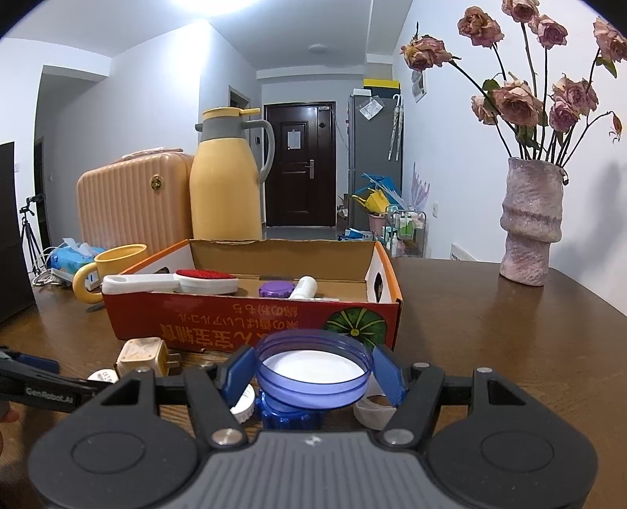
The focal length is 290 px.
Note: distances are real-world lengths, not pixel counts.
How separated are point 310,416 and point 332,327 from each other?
8.2cm

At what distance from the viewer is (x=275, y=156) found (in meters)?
4.476

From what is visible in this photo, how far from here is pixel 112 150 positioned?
97.74 inches

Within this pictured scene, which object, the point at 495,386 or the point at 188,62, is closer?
the point at 495,386

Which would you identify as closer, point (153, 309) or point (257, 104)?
point (153, 309)

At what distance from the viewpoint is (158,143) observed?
8.003 feet

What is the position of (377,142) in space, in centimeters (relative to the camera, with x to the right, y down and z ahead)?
(64.6, -144.7, 272.2)

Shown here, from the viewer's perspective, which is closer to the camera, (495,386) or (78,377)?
(495,386)

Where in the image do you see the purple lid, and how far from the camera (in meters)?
[312, 368], 0.143 meters

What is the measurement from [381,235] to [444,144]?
1.165 metres

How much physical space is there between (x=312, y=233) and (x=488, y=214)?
3.448 m

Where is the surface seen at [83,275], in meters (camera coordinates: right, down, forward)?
(-0.360, -0.011, 0.350)

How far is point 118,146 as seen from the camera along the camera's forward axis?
2.462 m

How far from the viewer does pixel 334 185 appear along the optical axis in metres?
4.499

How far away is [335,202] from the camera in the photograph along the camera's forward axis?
15.037 ft

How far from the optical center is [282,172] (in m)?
4.552

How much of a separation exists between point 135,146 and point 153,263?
3.040 meters

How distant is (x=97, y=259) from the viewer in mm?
383
